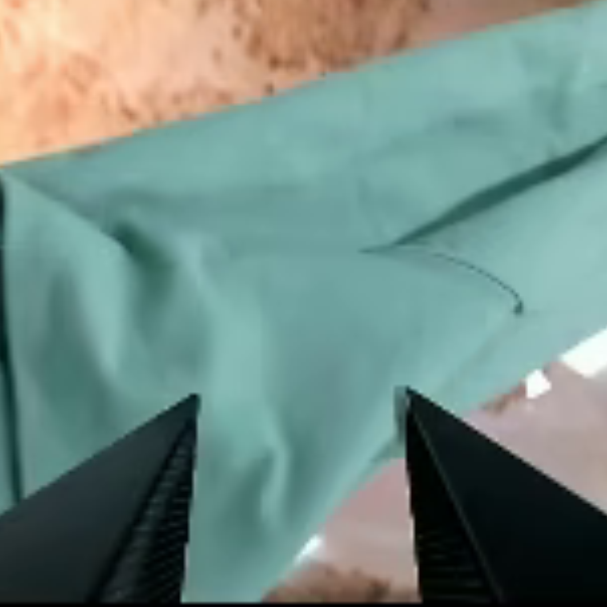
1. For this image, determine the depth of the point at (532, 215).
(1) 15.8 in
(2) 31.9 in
(1) 15.8 in
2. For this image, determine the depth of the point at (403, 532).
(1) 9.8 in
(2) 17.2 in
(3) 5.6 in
(2) 17.2 in
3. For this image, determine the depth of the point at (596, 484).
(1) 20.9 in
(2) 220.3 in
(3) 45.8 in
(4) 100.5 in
(1) 20.9 in
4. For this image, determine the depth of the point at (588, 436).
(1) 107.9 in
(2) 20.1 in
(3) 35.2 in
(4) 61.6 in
(2) 20.1 in
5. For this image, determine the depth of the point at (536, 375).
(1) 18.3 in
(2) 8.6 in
(1) 18.3 in
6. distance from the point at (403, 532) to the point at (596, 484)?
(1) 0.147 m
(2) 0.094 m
(1) 0.147 m
